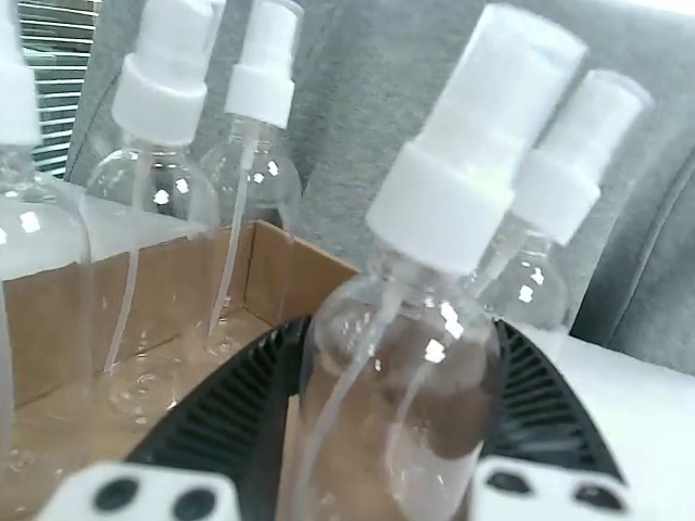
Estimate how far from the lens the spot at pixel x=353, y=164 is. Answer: 29.9 centimetres
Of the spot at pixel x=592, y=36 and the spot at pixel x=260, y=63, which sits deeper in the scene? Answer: the spot at pixel x=592, y=36
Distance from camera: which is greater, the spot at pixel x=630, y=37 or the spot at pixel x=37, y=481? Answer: the spot at pixel x=630, y=37
